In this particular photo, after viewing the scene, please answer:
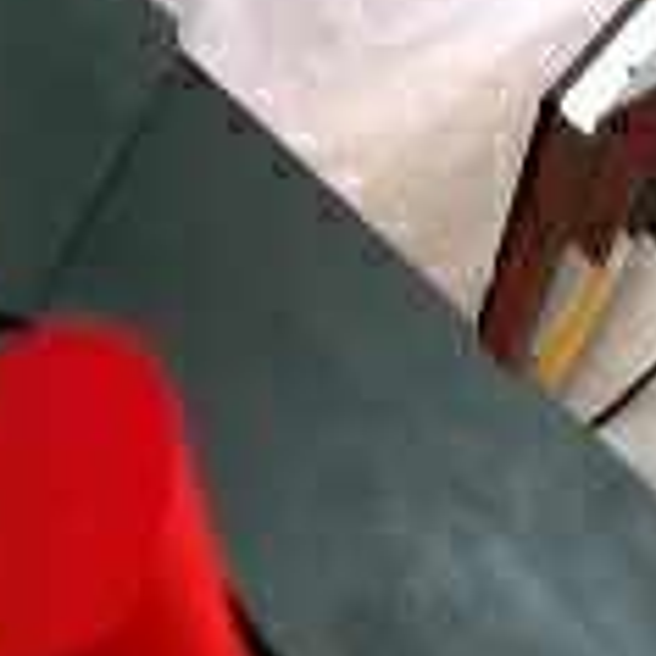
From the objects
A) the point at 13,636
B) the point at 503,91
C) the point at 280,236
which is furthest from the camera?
the point at 503,91

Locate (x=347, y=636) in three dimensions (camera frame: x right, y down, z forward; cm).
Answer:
(0.8, 10.8, 41.4)

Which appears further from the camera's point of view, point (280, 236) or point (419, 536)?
point (280, 236)

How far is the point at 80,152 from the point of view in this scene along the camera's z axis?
54.3 centimetres

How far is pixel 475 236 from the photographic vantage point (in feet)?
2.092

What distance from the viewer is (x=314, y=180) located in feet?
1.885

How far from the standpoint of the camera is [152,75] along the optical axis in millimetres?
610

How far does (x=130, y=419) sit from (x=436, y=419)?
35.0 centimetres

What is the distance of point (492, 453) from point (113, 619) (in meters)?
0.365

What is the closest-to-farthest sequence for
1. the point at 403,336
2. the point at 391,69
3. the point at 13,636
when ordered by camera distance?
1. the point at 13,636
2. the point at 403,336
3. the point at 391,69

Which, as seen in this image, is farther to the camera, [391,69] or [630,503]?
[391,69]

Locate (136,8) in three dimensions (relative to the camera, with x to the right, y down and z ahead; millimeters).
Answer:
(-135, -169, 599)

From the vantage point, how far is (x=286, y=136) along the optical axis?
0.717 meters

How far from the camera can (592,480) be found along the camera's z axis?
1.547 ft

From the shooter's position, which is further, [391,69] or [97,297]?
[391,69]

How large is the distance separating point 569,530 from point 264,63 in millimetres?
419

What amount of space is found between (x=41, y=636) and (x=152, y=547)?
0.063ft

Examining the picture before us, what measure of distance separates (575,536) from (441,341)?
0.111 meters

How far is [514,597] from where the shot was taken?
432mm

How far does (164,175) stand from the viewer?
56.9 centimetres

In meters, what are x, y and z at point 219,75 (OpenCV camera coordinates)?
(-0.097, -0.169, 0.761)

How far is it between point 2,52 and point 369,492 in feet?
0.923

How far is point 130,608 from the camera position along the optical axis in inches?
5.21
